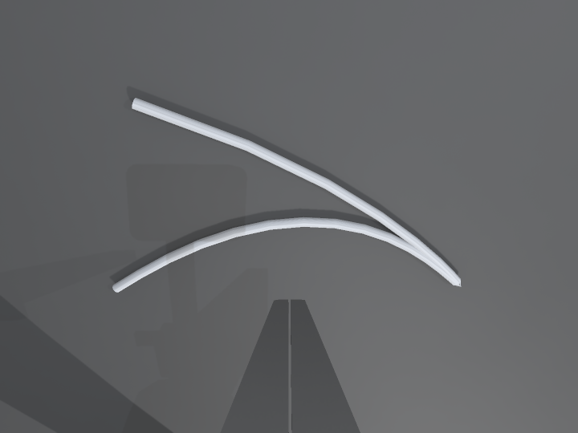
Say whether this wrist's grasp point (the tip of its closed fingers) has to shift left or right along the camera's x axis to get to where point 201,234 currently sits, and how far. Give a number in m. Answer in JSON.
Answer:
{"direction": "left", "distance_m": 0.060}

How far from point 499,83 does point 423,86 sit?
45 mm

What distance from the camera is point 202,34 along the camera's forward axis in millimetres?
208

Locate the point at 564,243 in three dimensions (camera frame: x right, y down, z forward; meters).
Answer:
(0.199, 0.019, 0.281)

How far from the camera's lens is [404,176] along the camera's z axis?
25.2 centimetres

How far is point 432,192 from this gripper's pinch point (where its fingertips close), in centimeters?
13.9

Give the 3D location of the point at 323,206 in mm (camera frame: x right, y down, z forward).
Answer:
(23, -7, 260)

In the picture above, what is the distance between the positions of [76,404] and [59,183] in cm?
21.5

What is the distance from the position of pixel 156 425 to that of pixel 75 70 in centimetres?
31.0

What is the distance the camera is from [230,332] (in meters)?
0.310

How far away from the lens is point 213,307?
29.7 centimetres

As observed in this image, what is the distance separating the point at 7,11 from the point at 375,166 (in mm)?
218

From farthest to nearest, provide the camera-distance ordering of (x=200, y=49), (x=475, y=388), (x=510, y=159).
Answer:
(x=475, y=388), (x=510, y=159), (x=200, y=49)

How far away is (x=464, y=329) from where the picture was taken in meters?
0.318

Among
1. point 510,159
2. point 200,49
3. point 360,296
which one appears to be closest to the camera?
point 200,49

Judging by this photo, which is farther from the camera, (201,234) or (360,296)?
(360,296)

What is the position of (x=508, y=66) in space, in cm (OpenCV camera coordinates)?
(12.5, -8.6, 22.2)

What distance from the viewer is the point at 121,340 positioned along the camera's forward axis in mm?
309

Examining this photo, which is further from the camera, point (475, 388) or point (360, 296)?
point (475, 388)

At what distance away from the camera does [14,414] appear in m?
0.347

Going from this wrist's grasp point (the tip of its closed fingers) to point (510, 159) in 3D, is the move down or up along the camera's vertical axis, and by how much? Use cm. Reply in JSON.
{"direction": "up", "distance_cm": 7.5}

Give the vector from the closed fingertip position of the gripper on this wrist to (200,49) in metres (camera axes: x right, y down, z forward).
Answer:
(-0.048, -0.130, 0.040)

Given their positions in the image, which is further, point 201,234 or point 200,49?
point 201,234

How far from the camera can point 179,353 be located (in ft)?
1.045

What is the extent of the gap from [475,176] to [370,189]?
0.225 ft

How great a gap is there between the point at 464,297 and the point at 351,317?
8.9 cm

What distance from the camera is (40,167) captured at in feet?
0.787
